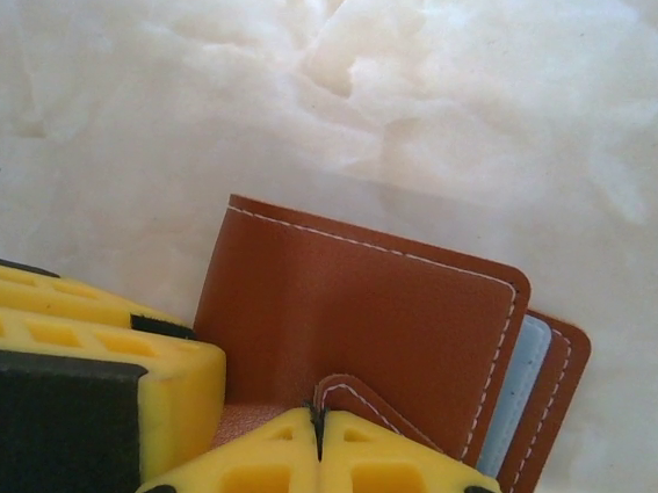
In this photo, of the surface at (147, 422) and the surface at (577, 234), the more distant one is the surface at (577, 234).
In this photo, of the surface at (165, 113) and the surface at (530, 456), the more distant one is the surface at (165, 113).
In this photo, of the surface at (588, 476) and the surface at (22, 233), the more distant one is the surface at (22, 233).
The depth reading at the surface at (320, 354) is 4.1in.
